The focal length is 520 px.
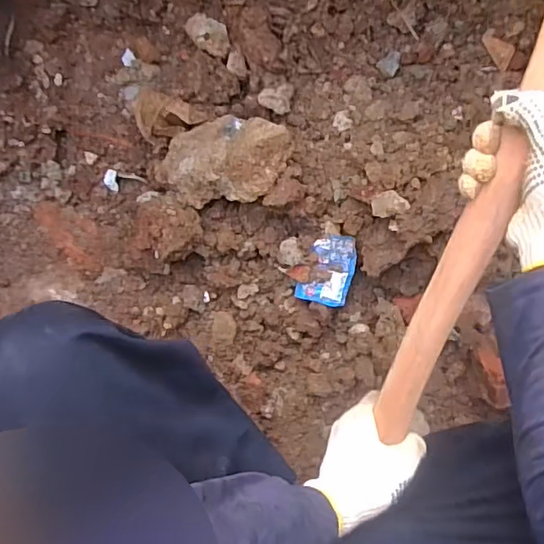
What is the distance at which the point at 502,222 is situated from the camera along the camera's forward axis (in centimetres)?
40.9

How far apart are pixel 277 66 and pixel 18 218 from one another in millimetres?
427

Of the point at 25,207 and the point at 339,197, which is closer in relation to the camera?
the point at 339,197

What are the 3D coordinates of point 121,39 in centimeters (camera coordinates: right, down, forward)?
(-21.4, -33.9, 79.4)

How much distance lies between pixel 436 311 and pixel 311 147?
0.359 m

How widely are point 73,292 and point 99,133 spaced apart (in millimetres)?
239

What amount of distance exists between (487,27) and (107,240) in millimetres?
647

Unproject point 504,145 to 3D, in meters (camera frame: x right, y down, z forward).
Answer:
(0.187, -0.102, 0.401)

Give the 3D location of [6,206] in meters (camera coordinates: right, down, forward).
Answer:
(-0.373, -0.093, 0.795)

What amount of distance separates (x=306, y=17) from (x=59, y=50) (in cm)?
35.8

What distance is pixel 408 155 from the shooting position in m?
0.668

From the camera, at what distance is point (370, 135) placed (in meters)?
0.708

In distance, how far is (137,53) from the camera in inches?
31.16

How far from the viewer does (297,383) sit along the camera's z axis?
29.50 inches

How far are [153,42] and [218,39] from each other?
0.322 feet

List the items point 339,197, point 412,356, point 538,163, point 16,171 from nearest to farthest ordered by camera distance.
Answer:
point 538,163 < point 412,356 < point 339,197 < point 16,171

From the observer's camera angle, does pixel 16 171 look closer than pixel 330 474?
No

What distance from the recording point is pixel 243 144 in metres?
0.673

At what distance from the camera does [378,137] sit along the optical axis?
0.696 metres

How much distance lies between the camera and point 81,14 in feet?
2.546

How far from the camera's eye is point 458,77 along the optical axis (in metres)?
0.740

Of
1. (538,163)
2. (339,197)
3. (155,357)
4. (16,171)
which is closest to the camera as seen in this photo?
(538,163)

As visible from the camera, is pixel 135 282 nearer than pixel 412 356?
No
